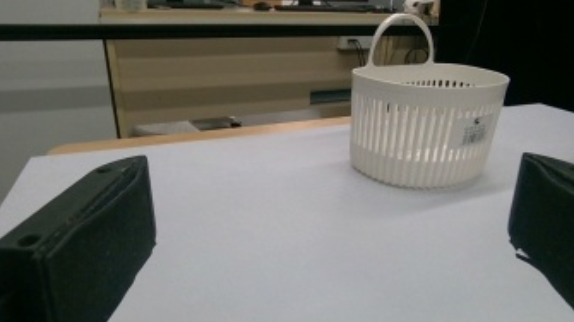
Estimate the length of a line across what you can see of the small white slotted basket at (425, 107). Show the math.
Real size ≈ 13.9 cm
Opposite edges: (353, 85), (494, 126)
Apparent size = √((494 - 353)² + (126 - 85)²) = 147 px
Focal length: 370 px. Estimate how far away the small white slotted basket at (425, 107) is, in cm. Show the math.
Depth = focal length · real size / apparent size = 370 · 13.9 / 147 = 35.0 cm
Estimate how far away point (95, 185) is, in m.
0.07
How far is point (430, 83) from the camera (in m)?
0.44
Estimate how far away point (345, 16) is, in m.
1.52
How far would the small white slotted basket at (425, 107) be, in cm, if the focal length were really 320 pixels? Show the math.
Depth = focal length · real size / apparent size = 320 · 13.9 / 147 = 30.3 cm
